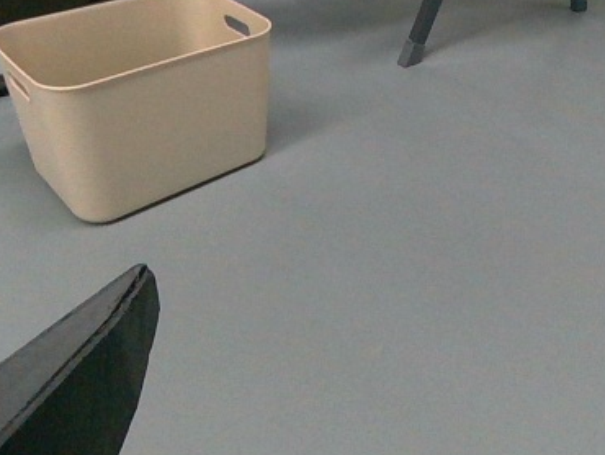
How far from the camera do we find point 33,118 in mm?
916

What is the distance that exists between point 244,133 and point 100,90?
0.260 m

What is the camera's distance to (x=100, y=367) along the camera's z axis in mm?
86

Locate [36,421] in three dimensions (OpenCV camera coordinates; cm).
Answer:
(-2.8, 2.0, 7.4)

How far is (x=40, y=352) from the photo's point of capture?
3.22 inches

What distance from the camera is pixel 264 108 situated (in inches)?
41.79

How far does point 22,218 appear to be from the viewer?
996mm

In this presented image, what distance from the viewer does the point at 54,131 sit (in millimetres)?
888

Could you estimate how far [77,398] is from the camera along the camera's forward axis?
3.20 inches

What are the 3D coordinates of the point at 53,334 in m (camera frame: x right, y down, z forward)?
(-0.031, 0.013, 0.085)

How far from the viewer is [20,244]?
953mm

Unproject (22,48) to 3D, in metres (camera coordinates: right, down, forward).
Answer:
(-0.423, -0.273, 1.003)

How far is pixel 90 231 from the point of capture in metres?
0.977
